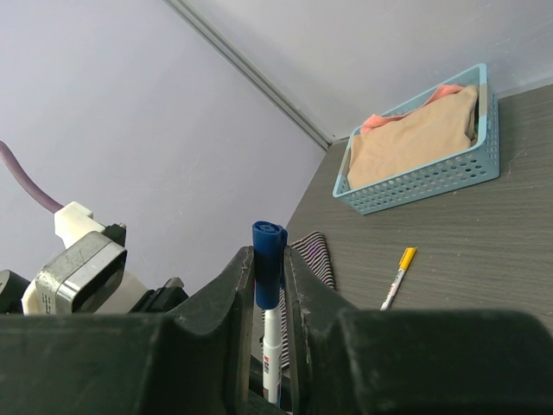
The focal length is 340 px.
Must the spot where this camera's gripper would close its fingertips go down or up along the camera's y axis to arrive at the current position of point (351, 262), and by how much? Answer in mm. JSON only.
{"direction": "down", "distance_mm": 81}

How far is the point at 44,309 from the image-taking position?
17.0 centimetres

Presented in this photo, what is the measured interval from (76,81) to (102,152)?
0.537ft

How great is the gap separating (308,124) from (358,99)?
8.29 inches

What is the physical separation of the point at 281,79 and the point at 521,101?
56.9 centimetres

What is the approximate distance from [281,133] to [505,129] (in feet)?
1.914

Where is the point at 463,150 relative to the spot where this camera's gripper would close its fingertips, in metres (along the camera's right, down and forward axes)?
(0.282, -0.106, 0.343)

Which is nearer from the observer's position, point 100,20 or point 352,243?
point 352,243

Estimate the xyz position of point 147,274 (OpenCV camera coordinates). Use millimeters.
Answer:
(-304, 153, 825)

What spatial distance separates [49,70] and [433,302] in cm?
87.1

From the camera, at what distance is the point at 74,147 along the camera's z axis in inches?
29.53

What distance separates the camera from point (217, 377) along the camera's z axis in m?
0.058

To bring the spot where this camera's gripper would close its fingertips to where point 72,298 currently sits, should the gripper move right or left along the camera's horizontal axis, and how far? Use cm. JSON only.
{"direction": "left", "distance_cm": 9.3}

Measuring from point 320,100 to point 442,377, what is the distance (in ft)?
3.164

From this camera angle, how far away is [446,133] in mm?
552

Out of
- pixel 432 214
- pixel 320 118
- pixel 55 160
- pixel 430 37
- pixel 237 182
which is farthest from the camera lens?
pixel 320 118

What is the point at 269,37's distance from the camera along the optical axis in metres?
0.824

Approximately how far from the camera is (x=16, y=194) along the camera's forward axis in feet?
2.274

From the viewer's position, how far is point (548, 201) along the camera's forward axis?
0.442 m

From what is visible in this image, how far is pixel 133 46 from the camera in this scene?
81.1cm

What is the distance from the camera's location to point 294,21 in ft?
2.442

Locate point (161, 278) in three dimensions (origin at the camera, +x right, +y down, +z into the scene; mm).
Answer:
(-275, 167, 841)

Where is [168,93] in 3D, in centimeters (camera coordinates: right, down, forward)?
(-25.9, -29.6, 85.1)

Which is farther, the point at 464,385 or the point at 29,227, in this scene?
the point at 29,227

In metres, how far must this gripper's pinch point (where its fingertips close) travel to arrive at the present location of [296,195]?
0.893

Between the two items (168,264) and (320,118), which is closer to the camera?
(168,264)

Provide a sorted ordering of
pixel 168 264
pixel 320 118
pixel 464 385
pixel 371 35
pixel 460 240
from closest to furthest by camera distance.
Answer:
pixel 464 385
pixel 460 240
pixel 371 35
pixel 168 264
pixel 320 118
